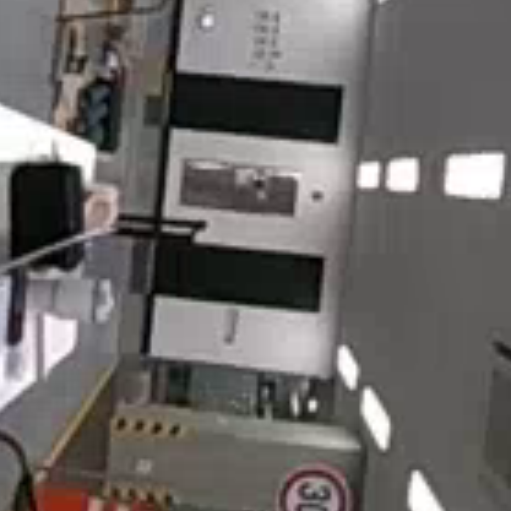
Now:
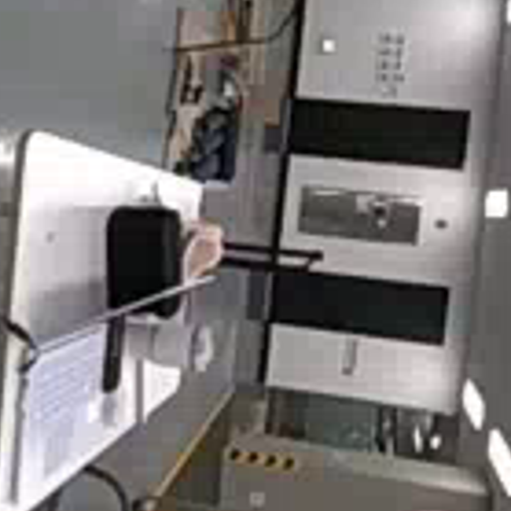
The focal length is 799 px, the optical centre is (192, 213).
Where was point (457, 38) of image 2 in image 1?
[331, 16]
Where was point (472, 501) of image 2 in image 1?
[348, 457]
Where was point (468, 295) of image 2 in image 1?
[342, 264]
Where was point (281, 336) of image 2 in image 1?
[163, 307]
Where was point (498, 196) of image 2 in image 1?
[370, 168]
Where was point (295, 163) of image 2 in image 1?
[177, 137]
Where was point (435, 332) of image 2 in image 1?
[311, 300]
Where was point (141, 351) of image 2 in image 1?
[43, 305]
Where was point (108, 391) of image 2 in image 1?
[12, 345]
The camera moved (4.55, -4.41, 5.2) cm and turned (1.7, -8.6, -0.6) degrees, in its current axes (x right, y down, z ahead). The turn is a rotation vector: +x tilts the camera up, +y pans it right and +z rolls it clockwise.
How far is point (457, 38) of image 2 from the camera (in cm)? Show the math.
In image 1: (331, 16)
Lens distortion: small
Without the rotation = (331, 16) rotated by (-1.7, 8.6, 0.6) degrees = (459, 36)
Parallax in x = 459 - 457 = 2 px, too small to triangulate
Depth ≈ 967.8 cm
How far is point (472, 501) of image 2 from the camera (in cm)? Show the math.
In image 1: (348, 457)
Lens distortion: small
Without the rotation = (348, 457) rotated by (-1.7, 8.6, 0.6) degrees = (477, 496)
Parallax in x = 477 - 472 = 5 px, too small to triangulate
Depth ≈ 750.6 cm
